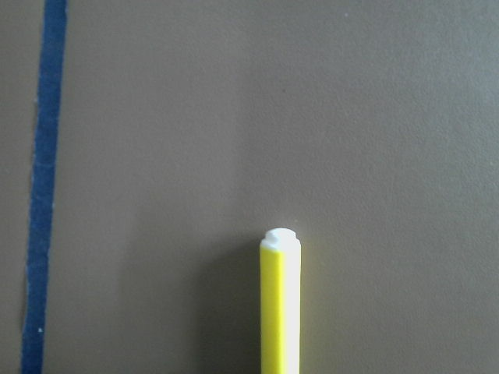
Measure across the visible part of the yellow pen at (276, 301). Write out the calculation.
Actual size ≈ 1.6 cm
Edge pixels: (261, 301), (299, 301)
Size in the image = 299 - 261 = 38 px
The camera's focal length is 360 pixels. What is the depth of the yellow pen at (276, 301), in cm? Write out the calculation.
Depth = focal length × actual size / size in the image = 360 × 1.6 / 38 = 15.2 cm
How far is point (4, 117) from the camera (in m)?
0.151
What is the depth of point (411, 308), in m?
0.153
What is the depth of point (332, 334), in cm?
15.5
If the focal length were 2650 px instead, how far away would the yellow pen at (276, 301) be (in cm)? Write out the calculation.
Depth = focal length × actual size / size in the image = 2650 × 1.6 / 38 = 111.6 cm
